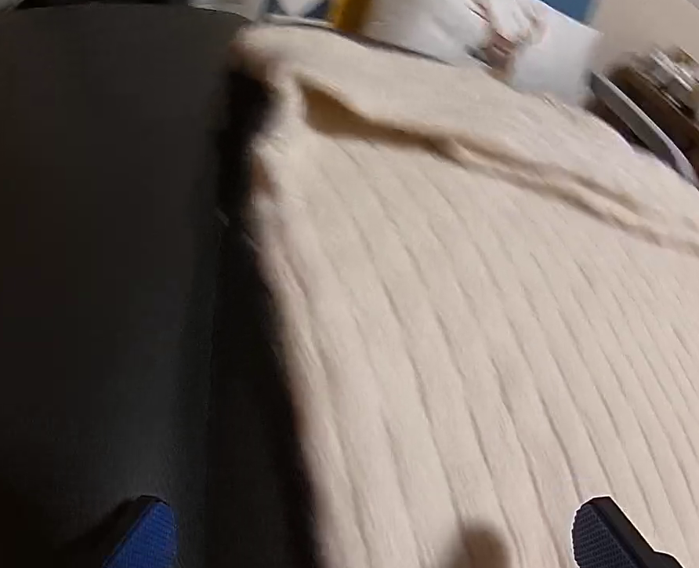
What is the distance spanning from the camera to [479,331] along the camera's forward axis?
182mm

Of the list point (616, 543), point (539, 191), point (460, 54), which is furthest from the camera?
point (460, 54)

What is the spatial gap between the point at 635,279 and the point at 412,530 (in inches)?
8.91

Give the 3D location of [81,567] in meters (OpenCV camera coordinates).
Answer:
(-0.050, 0.048, 0.067)

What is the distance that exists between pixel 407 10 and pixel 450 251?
0.801 m

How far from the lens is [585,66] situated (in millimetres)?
972

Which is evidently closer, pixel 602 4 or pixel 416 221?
pixel 416 221

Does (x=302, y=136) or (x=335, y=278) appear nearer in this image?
(x=335, y=278)

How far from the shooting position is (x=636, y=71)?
1.361 meters

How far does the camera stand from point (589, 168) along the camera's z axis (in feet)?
1.048

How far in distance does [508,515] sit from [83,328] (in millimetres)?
153

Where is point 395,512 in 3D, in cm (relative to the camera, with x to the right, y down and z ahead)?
(1.2, 6.2, 12.1)

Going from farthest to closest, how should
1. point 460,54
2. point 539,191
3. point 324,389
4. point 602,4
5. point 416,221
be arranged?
point 602,4
point 460,54
point 539,191
point 416,221
point 324,389

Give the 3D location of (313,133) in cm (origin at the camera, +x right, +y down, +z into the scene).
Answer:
(-1.8, -7.7, 24.1)

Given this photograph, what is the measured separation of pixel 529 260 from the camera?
0.229 meters

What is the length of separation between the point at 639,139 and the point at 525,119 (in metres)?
0.752

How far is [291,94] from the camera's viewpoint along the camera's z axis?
240mm

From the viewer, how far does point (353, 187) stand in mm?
222

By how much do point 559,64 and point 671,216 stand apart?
2.505 ft

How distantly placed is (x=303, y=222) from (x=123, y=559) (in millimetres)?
143

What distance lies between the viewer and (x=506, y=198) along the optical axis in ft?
0.874

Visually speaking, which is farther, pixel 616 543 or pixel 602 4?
pixel 602 4

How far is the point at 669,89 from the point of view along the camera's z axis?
4.139 feet
